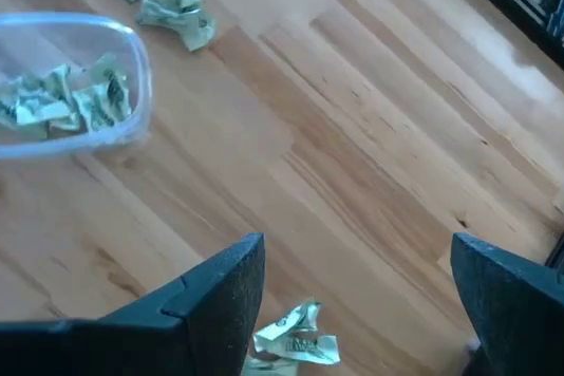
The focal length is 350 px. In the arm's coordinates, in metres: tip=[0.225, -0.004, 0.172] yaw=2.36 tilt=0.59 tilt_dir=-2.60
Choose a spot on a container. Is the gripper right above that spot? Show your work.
Container: at (60, 91)
Spot straight below the gripper: (308, 253)
Gap right in the image ≈ -0.202 m
Gap up in the image ≈ 0.126 m
Image right, in the arm's axes = (cos(yaw), sin(yaw)) = (cos(2.36), sin(2.36)) = (-0.710, 0.704)
Image up, in the arm's axes = (-sin(yaw), cos(yaw)) = (-0.704, -0.710)
Move = gap right * image right + gap up * image up = -0.202 * (-0.710, 0.704) + 0.126 * (-0.704, -0.710) = (0.055, -0.232) m
New position = tip + move = (0.225, -0.004) + (0.055, -0.232) = (0.280, -0.236) m
Distance to move = sqrt(0.055^2 + (-0.232)^2) = 0.238 m
Lined up (within 0.02 m)? 0.238 >= 0.02, so no
